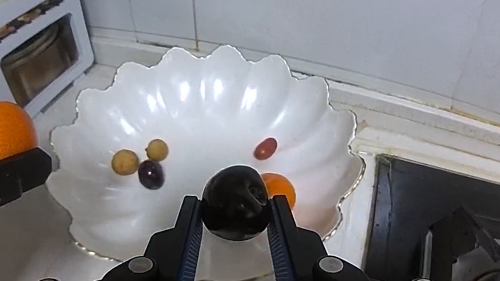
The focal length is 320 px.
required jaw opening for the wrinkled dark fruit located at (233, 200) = 2.3 cm.
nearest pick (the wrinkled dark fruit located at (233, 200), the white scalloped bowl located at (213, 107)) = The wrinkled dark fruit.
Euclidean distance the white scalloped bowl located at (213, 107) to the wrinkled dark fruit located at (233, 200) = 27.3 cm.
